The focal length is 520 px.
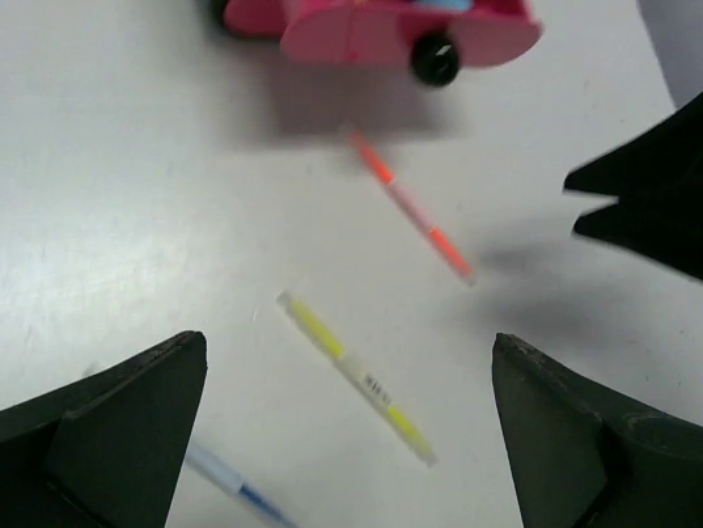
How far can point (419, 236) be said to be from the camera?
383mm

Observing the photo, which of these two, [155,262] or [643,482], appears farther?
[155,262]

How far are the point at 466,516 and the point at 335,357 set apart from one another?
0.147 metres

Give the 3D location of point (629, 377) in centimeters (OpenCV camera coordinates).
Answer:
(25.5, 10.5, 45.9)

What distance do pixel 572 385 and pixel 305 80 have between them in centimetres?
31.9

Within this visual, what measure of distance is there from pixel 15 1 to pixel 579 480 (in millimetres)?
352

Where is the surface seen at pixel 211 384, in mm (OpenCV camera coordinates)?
(-78, 67, 287)

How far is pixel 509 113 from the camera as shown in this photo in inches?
18.40

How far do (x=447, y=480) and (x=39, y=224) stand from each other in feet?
0.954

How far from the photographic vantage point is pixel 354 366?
1.075ft

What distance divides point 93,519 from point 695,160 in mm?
325

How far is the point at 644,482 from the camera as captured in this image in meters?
0.065

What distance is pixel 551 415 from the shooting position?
3.87 inches

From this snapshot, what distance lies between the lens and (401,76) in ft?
1.357

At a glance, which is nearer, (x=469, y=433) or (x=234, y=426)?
(x=234, y=426)

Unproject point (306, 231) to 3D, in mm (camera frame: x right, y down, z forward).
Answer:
(-29, -21, 339)

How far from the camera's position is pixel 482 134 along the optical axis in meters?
0.443

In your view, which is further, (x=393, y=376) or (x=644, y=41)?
(x=644, y=41)

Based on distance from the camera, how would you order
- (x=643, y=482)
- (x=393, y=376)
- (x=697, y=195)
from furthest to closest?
1. (x=393, y=376)
2. (x=697, y=195)
3. (x=643, y=482)

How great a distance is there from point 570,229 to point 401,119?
7.58 inches

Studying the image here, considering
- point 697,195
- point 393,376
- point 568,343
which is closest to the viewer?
point 697,195

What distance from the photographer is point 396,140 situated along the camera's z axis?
1.296ft

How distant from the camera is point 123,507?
0.329ft
